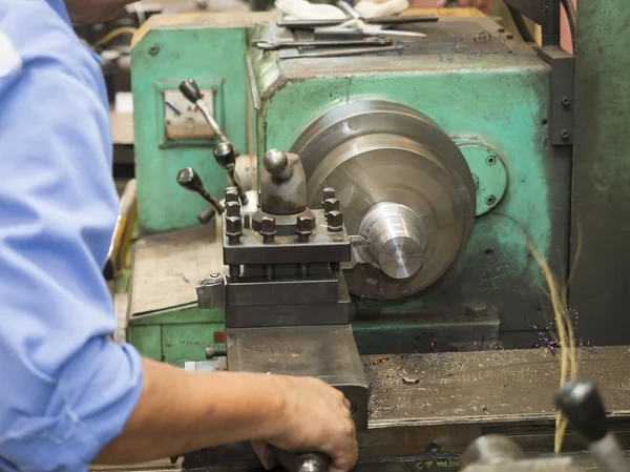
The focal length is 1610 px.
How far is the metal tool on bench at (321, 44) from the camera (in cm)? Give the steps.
Edges: (252, 46), (392, 40)
True size ≈ 18.4 cm
Apparent size = √((392 − 252)² + (46 − 40)²) = 140 px
Distance from the camera = focal length × true size ÷ apparent size = 1610 × 18.4 ÷ 140 = 211.6 cm
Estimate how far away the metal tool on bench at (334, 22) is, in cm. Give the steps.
Edges: (276, 25), (438, 19)
True size ≈ 22.6 cm
Apparent size = √((438 − 276)² + (25 − 19)²) = 162 px
Distance from the camera = focal length × true size ÷ apparent size = 1610 × 22.6 ÷ 162 = 224.6 cm
